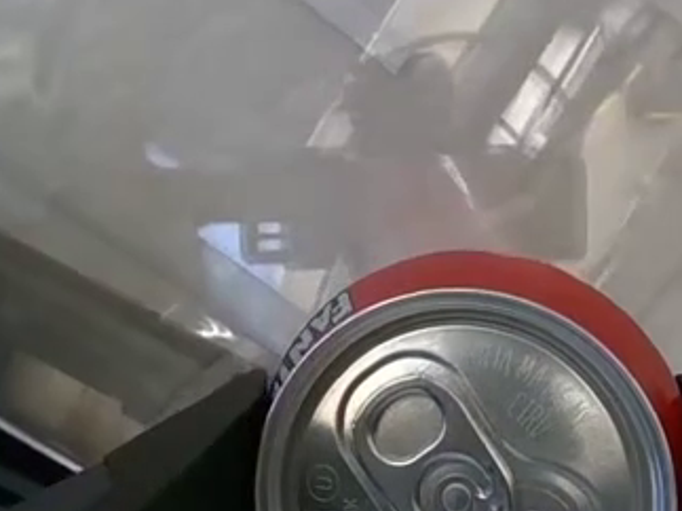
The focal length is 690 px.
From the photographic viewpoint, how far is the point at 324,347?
0.302 feet

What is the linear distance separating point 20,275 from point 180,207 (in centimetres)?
5.8

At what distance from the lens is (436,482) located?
0.090 metres

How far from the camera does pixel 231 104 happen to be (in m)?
0.211

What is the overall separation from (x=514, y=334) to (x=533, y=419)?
0.012 m

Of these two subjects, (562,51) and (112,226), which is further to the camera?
(112,226)

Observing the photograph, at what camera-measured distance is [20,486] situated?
221 millimetres

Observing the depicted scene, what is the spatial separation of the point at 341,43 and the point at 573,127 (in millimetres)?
74

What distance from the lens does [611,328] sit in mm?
89

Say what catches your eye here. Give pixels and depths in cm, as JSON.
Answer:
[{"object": "red can", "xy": [469, 476], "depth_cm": 8.9}]

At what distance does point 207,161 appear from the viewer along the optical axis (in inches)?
8.52

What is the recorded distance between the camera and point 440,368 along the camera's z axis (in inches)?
3.54

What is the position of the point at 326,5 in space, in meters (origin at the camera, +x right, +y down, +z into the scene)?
(-0.004, -0.072, 0.201)

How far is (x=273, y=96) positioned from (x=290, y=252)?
4.8 centimetres

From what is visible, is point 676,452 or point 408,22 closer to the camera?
point 676,452

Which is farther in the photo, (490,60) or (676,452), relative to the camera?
(490,60)

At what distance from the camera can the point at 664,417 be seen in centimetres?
8.5

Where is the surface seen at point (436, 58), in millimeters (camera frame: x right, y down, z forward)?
(28, -58, 202)
